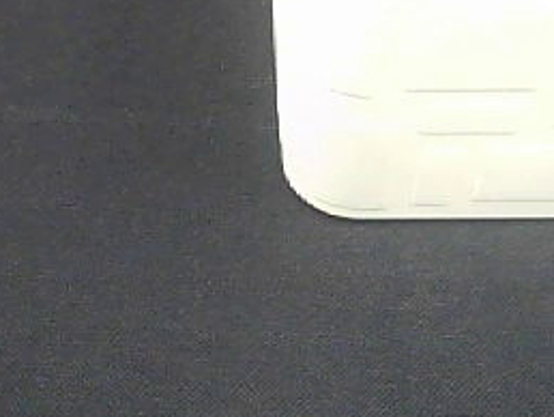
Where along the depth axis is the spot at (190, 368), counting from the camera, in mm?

about 411mm

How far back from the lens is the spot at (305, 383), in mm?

about 408mm

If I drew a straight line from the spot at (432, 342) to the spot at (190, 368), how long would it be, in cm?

about 9.5cm

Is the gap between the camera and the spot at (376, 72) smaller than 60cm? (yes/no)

yes

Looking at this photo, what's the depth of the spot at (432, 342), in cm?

about 42.0cm

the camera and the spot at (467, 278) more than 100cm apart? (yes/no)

no

